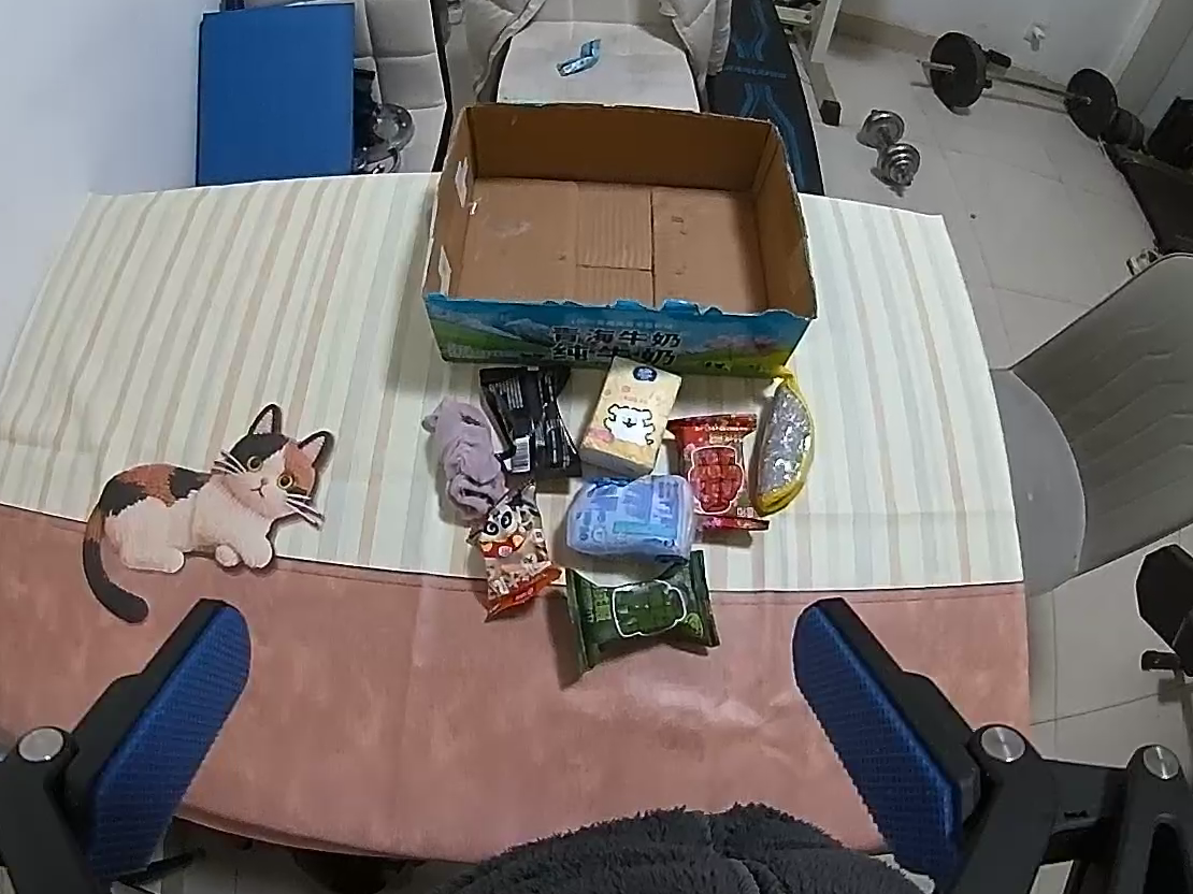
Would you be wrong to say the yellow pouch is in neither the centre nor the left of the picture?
no
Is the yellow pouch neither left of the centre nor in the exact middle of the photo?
yes
